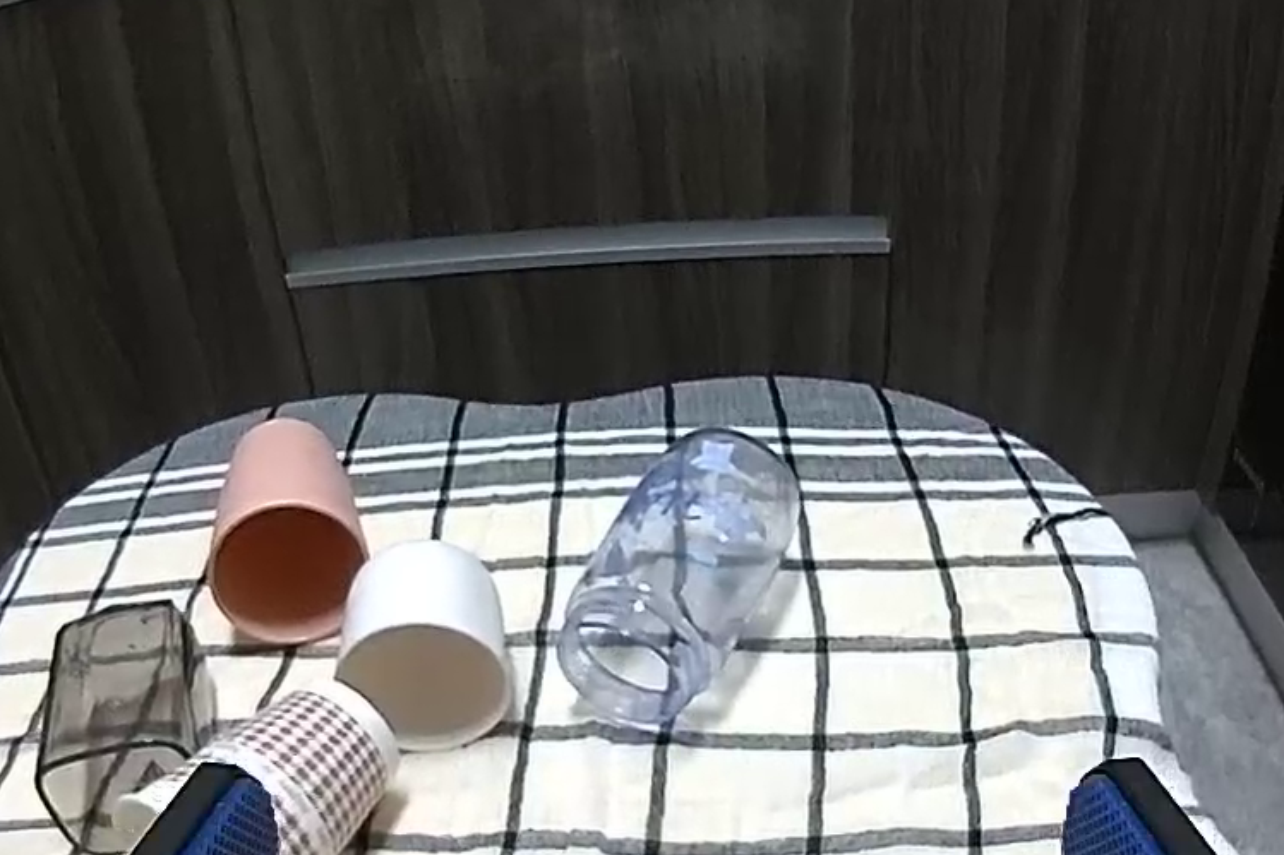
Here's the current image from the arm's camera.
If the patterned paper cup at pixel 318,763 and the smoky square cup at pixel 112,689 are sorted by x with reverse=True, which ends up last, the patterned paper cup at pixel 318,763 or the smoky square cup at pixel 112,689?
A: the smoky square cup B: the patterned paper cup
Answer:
A
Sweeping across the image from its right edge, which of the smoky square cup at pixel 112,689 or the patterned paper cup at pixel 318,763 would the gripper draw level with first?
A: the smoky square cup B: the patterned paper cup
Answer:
B
